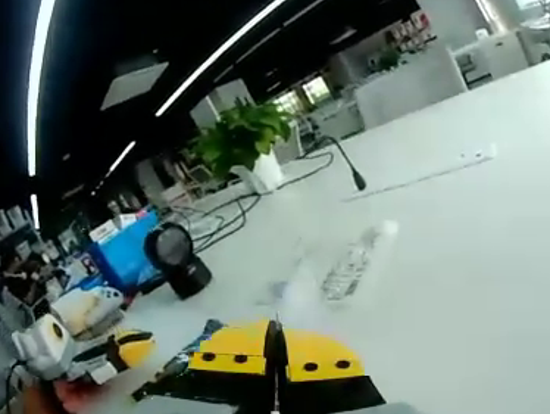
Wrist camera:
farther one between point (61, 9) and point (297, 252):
point (61, 9)
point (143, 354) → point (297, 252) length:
27.1 centimetres
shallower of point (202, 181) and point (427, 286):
point (427, 286)
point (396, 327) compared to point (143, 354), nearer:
point (396, 327)
